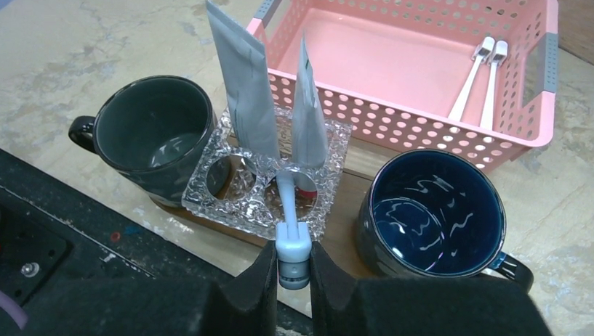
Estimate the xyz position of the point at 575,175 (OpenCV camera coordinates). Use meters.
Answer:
(0.299, 0.008, 0.331)

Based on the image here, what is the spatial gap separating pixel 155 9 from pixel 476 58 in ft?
1.500

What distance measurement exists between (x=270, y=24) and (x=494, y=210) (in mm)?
296

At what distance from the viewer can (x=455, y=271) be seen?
0.196 metres

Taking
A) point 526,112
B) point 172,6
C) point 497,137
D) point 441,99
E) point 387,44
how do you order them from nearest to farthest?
point 497,137 < point 526,112 < point 441,99 < point 387,44 < point 172,6

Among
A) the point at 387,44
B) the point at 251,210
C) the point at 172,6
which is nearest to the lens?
the point at 251,210

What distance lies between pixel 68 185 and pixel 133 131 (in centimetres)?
14.0

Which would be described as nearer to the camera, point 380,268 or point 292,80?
point 380,268

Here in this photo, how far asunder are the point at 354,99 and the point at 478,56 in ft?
0.724

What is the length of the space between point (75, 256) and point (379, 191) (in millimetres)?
300

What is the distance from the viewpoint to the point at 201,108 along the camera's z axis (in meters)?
0.271

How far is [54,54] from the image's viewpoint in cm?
43.7

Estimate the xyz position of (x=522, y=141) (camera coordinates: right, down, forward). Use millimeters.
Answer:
(187, -22, 258)

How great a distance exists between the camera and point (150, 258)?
31.4 centimetres

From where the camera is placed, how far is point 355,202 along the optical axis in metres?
0.299

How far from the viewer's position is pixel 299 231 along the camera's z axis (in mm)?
138

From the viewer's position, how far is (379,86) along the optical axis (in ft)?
1.278

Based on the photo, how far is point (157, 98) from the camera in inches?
10.81

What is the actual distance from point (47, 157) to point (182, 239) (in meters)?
0.199

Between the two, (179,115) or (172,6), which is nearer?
(179,115)

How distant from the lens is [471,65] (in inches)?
15.75

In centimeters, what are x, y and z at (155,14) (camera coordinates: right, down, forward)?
(-20.8, -22.7, 46.6)
